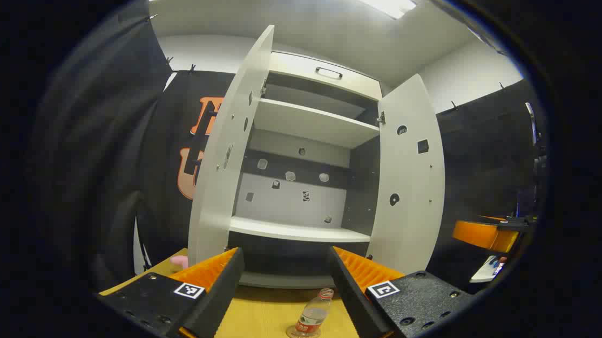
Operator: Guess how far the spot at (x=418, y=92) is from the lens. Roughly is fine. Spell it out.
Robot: Four hundred sixteen millimetres
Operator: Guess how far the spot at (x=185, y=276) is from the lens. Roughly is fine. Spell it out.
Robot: Seventy-two millimetres
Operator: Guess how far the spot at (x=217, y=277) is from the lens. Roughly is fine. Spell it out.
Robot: Eighty-four millimetres
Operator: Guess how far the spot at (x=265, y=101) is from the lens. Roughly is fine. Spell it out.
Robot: Five hundred thirty-eight millimetres
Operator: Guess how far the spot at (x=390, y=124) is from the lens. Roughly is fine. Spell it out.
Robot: Five hundred sixty-four millimetres
